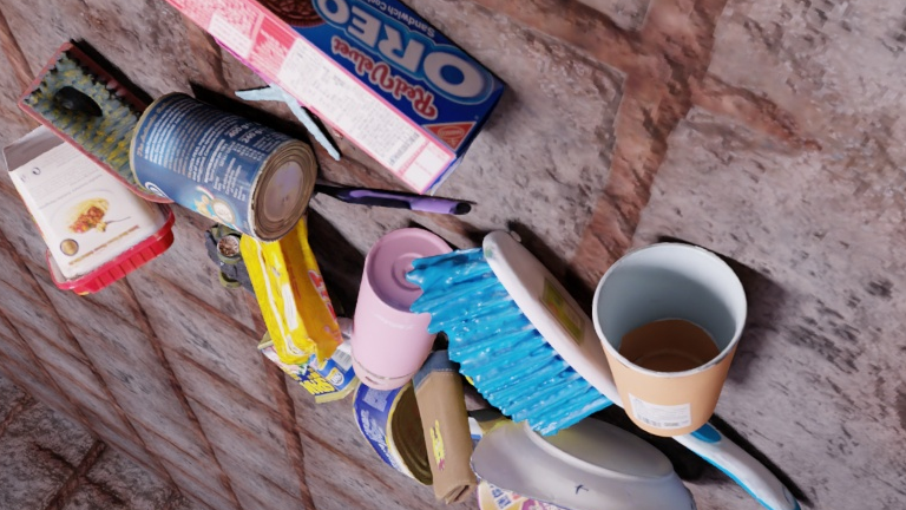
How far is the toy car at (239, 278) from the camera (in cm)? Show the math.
Edges: (208, 255), (346, 315)
Physical size across the view ≈ 13.1 cm
Size in pixels = sqrt((346 - 208)^2 + (315 - 255)^2) = 150 px
Focal length ≈ 1080 px
Depth = focal length * physical size / size in pixels = 1080 * 13.1 / 150 = 94.3 cm
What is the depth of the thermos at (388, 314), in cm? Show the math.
Edges: (413, 227), (383, 390)
Physical size across the view ≈ 12.6 cm
Size in pixels = sqrt((413 - 383)^2 + (390 - 227)^2) = 166 px
Depth = focal length * physical size / size in pixels = 1080 * 12.6 / 166 = 82.0 cm
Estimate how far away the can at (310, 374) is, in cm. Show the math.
Edges: (258, 349), (351, 356)
Physical size across the view ≈ 8.8 cm
Size in pixels = sqrt((351 - 258)^2 + (356 - 349)^2) = 93 px
Depth = focal length * physical size / size in pixels = 1080 * 8.8 / 93 = 102.2 cm
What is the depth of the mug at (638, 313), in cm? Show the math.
Edges: (671, 242), (671, 437)
Physical size across the view ≈ 11.1 cm
Size in pixels = 437 - 242 = 195 px
Depth = focal length * physical size / size in pixels = 1080 * 11.1 / 195 = 61.5 cm
